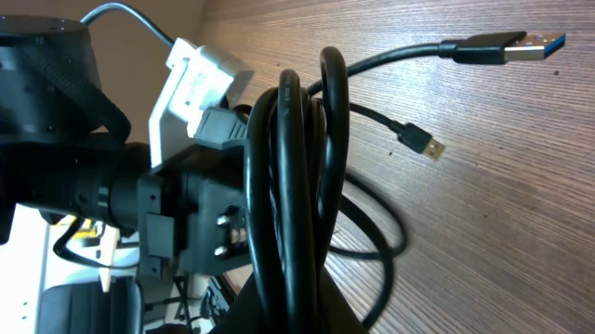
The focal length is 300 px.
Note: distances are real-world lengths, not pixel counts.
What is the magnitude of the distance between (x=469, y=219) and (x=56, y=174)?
302 millimetres

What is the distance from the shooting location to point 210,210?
16.6 centimetres

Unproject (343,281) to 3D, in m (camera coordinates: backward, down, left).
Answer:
(-0.348, 0.133, -0.057)

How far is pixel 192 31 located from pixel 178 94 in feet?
2.23

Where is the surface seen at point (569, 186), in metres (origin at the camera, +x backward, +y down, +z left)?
(-0.205, 0.013, -0.189)

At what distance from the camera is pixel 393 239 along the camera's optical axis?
0.30 metres

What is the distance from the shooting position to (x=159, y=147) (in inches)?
6.92

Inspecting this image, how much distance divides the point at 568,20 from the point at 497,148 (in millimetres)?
99

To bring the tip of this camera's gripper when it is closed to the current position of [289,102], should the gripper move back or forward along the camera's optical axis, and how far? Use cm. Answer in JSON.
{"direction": "back", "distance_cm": 2.3}

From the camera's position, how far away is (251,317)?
0.06 metres

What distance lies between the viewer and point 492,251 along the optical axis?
236 millimetres

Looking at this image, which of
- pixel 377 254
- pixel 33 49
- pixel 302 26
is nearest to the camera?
pixel 33 49

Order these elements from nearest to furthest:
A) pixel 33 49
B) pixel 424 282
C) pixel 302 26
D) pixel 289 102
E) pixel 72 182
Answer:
pixel 289 102 < pixel 33 49 < pixel 72 182 < pixel 424 282 < pixel 302 26

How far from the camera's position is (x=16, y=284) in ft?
7.01

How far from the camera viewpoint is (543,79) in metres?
0.22

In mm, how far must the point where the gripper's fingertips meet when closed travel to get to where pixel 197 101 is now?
114

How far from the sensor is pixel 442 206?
269mm

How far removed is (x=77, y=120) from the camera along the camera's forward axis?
0.18 meters

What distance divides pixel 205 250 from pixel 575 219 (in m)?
0.24

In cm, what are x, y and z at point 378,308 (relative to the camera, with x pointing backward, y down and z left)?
(-31.0, 14.7, -8.7)

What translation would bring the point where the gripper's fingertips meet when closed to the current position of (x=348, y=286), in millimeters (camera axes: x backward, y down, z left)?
(-247, 102, -61)

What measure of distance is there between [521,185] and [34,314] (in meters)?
3.14

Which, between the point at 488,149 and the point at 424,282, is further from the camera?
the point at 424,282

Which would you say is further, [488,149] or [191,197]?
[488,149]

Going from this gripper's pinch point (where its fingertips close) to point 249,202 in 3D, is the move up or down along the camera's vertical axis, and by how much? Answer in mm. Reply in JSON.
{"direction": "up", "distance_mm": 27}

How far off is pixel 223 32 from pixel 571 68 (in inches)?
23.58

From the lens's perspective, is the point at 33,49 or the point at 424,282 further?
the point at 424,282
